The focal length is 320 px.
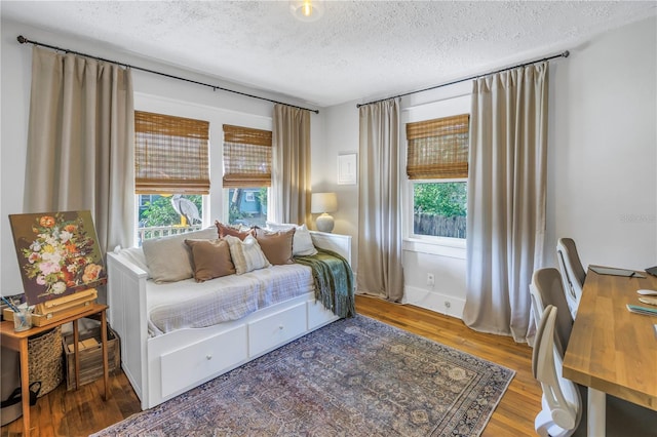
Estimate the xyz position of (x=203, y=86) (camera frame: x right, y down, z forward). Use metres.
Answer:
(-1.24, -1.32, 3.16)

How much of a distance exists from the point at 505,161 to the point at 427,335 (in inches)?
67.5

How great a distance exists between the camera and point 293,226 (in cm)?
343

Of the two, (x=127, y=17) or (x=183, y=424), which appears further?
(x=127, y=17)

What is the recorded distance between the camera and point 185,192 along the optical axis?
122 inches

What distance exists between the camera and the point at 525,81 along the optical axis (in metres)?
2.67

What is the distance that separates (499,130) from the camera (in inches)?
112

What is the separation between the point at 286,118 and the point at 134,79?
1612 millimetres

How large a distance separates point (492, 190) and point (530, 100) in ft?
2.61

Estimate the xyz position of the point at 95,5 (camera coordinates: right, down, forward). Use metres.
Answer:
(-1.45, -1.33, 1.98)

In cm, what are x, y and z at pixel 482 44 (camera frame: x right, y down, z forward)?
(122, -137, 249)

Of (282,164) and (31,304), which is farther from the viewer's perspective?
(282,164)

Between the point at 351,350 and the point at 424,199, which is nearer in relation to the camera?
the point at 351,350

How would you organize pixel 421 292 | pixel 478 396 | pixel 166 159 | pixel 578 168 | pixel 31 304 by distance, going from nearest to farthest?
pixel 31 304 < pixel 478 396 < pixel 578 168 < pixel 166 159 < pixel 421 292

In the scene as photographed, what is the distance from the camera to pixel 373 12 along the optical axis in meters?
2.04

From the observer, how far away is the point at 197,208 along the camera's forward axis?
3.26 meters

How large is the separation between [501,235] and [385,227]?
1.23 metres

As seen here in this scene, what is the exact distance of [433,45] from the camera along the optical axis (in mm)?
2506

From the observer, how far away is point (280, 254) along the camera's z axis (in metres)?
2.97

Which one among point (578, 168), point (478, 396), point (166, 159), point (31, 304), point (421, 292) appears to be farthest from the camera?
point (421, 292)

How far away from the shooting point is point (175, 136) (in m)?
3.01

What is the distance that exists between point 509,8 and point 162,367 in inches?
122

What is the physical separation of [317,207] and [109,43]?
249cm
